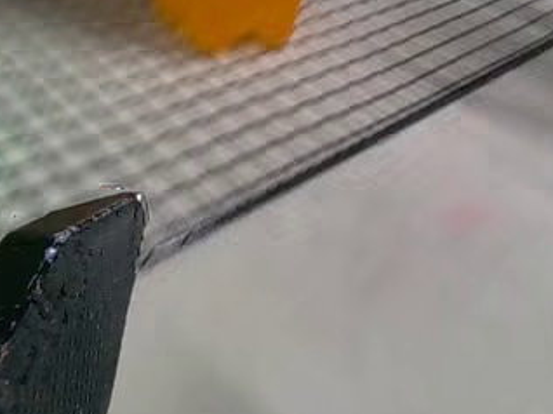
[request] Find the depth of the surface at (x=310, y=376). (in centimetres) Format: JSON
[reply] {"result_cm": 15.7}
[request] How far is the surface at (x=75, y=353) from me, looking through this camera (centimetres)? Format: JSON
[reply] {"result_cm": 7.9}
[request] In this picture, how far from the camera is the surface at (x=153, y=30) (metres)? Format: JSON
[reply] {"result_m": 0.268}
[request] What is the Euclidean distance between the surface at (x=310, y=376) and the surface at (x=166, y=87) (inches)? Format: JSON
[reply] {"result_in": 4.9}
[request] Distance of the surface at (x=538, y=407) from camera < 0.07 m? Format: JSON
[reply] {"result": false}
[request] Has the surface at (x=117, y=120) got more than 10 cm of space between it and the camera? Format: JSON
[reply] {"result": true}
